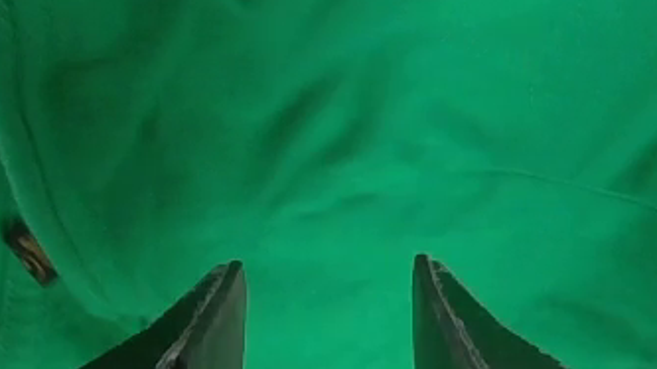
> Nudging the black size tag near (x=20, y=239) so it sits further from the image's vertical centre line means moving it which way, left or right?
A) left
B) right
A
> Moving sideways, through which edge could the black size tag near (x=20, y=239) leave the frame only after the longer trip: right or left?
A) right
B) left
A
